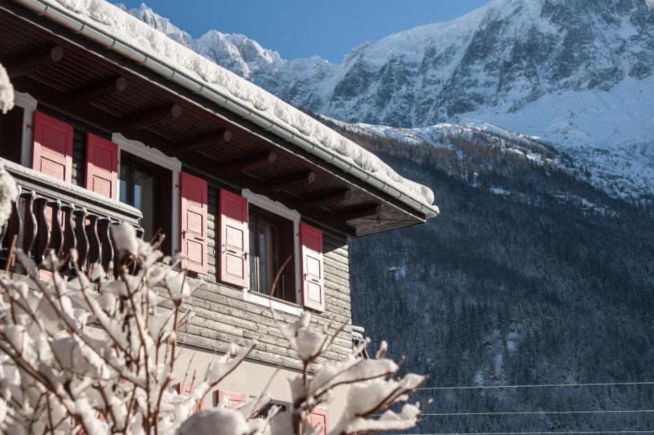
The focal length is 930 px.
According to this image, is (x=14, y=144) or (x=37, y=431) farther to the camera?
(x=14, y=144)

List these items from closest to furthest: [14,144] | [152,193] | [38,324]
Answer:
[38,324] → [14,144] → [152,193]

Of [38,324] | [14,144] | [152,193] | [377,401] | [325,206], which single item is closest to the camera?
[377,401]

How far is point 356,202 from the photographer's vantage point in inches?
462

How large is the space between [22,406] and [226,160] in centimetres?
672

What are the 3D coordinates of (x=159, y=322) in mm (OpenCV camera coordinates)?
(-629, 394, 3479)

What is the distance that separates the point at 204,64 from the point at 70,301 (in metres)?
4.80

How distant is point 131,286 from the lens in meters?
3.17

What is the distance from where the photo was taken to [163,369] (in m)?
3.21

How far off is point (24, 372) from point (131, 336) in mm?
445

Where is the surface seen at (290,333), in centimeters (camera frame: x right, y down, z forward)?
(-11, 34, 273)

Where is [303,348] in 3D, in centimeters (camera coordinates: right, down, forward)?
(-7, 37, 261)

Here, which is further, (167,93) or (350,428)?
(167,93)

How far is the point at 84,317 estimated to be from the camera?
3935 millimetres

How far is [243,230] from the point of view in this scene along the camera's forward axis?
10132 millimetres

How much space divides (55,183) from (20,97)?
1.10m

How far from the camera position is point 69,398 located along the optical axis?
3072 millimetres

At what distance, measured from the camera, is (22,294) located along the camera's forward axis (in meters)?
3.51

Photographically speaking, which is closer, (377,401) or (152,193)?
(377,401)

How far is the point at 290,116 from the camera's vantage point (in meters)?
9.58

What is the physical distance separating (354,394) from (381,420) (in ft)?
0.60

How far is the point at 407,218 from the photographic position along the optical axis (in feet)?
40.0

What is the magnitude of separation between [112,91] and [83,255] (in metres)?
1.49
